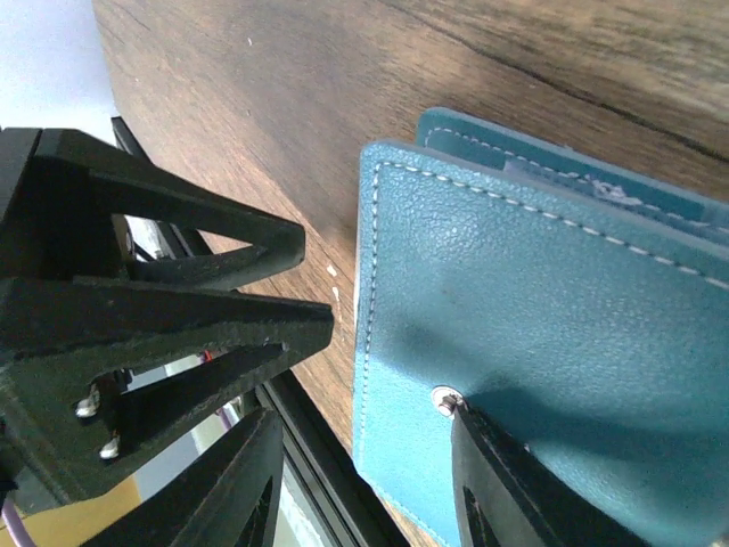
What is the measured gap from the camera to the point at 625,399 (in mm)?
68

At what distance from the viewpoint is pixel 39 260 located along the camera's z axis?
0.114 m

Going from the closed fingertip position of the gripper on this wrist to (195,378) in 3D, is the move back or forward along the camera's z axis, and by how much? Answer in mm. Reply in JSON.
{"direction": "forward", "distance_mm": 31}

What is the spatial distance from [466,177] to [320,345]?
0.251 ft

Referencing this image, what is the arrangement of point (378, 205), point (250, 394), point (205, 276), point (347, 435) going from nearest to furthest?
point (378, 205) → point (205, 276) → point (347, 435) → point (250, 394)

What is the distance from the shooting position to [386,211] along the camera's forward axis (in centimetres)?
8.3

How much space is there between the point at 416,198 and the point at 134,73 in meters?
0.355

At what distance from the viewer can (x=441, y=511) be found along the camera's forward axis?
0.359 ft

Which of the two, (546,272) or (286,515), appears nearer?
(546,272)

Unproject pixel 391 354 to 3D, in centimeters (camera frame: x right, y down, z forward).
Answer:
(0.6, 1.8, 9.9)

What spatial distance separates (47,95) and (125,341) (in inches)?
21.07

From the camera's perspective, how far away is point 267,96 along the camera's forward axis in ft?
0.554

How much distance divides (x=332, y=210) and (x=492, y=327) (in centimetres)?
8.8

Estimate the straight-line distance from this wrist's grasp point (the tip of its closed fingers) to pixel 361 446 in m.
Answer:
0.029

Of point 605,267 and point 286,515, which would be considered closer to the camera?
point 605,267

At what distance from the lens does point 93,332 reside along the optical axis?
0.086m

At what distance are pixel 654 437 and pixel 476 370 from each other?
29mm

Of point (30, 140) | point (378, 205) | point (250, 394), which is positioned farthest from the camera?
point (250, 394)

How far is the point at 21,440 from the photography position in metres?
0.090

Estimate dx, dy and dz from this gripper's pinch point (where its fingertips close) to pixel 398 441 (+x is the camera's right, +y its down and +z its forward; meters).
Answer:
(0.007, 0.007, 0.015)

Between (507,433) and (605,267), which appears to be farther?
(507,433)

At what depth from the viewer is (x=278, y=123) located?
0.550ft

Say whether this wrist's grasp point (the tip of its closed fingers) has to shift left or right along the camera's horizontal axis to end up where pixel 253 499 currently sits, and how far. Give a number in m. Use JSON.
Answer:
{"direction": "left", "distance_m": 0.021}

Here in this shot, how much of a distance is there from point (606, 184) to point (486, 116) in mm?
30

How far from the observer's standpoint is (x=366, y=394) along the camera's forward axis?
0.110 metres

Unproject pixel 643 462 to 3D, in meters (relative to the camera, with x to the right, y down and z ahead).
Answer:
(0.045, 0.030, 0.070)

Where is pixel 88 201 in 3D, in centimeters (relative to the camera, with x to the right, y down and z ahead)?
(-7.8, -2.0, 12.5)
